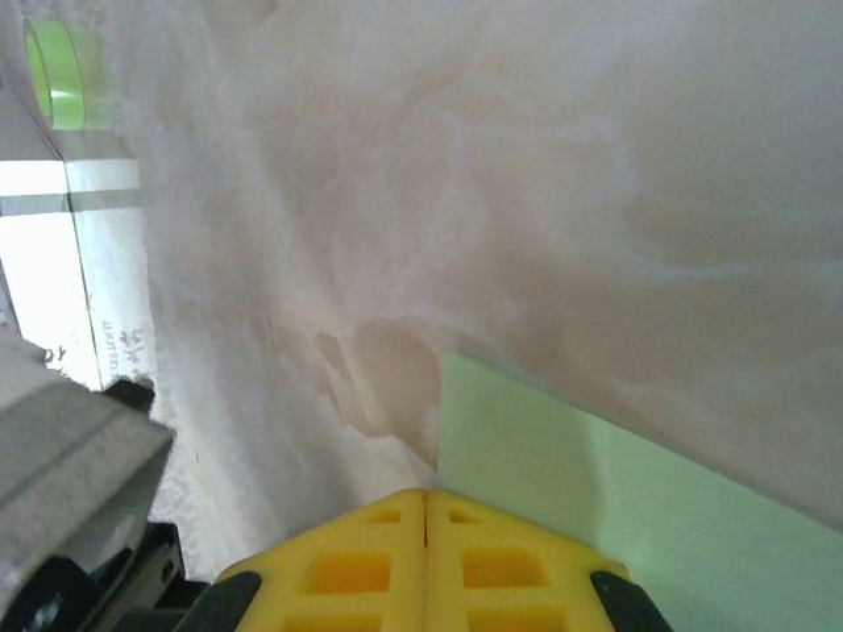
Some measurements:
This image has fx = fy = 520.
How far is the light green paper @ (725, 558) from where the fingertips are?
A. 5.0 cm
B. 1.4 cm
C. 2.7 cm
A
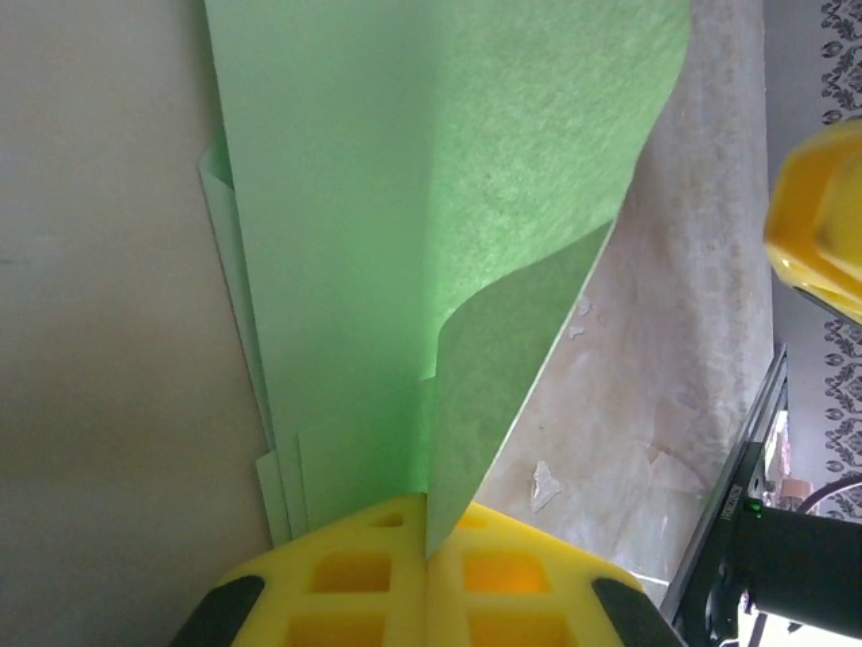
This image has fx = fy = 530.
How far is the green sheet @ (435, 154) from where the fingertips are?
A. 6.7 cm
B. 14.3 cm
A
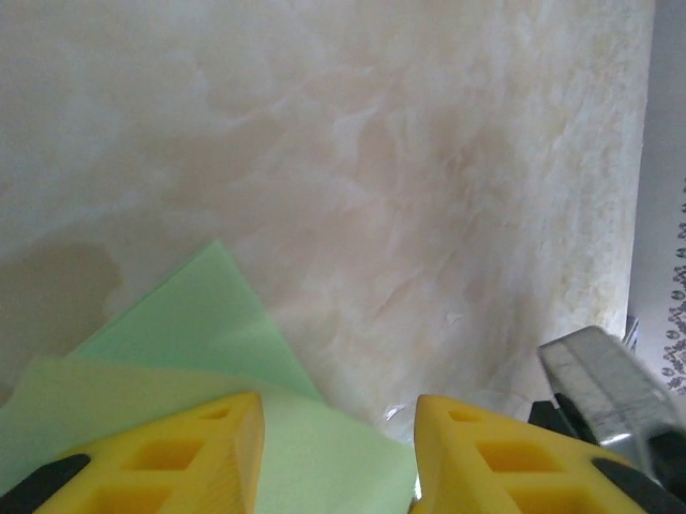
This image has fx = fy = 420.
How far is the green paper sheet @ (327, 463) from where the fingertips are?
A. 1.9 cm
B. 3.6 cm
B
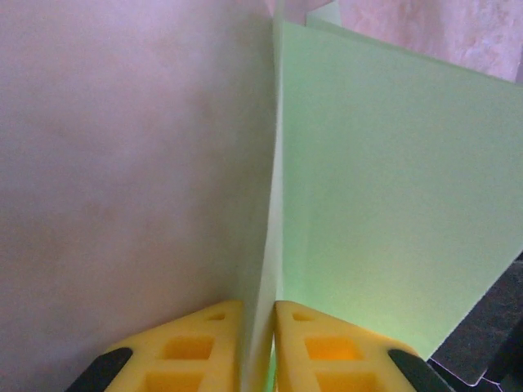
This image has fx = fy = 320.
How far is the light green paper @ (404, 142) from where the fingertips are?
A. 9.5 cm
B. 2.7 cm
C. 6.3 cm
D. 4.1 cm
C
